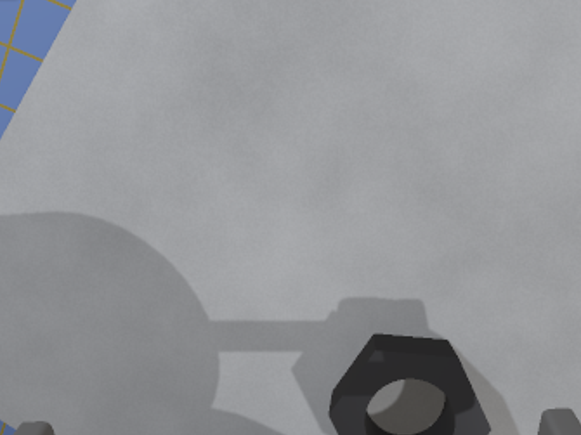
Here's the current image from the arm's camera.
Q: Please verify whether the lens is less than 0.4m from the surface at column 287, row 359.
A: yes
Q: Please verify whether the lens is less than 0.4m from the surface at column 229, row 146.
A: yes
Q: Please verify whether the lens is less than 0.24m from the surface at column 66, row 167.
A: yes
